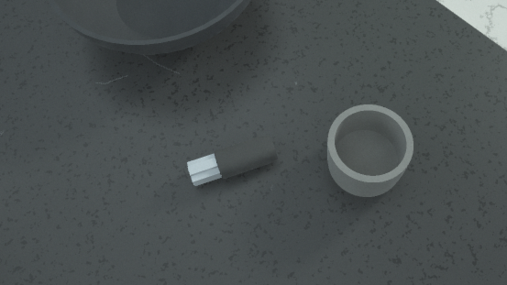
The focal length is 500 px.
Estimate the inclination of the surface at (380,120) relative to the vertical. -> ~1 degree
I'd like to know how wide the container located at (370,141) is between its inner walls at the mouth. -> ~0.035m
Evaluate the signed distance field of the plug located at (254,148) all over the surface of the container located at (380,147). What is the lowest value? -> ~0.026m
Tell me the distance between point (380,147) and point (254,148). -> ~0.067m
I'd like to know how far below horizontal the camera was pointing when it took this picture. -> ~66 degrees
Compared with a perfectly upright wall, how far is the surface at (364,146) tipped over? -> ~90 degrees
